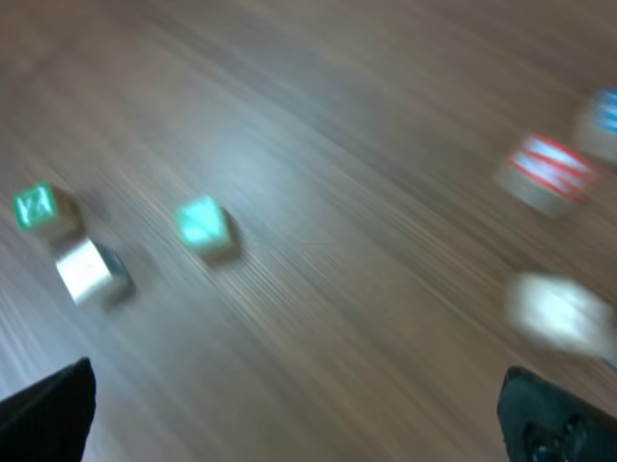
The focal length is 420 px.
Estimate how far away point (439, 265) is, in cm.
28.3
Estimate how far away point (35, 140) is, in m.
0.357
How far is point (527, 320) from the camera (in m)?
0.245
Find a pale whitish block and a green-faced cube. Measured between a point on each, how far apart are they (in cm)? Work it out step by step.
Pale whitish block: pixel (562, 316), depth: about 23.6 cm
Green-faced cube: pixel (44, 202), depth: about 30.3 cm
Gap in the image plane: about 34.1 cm
Depth gap = 30.3 - 23.6 = 6.7 cm
Straight-line distance = sqrt(gap in the image plane^2 + depth gap^2) = sqrt(34.1^2 + 6.7^2) = 34.8 cm
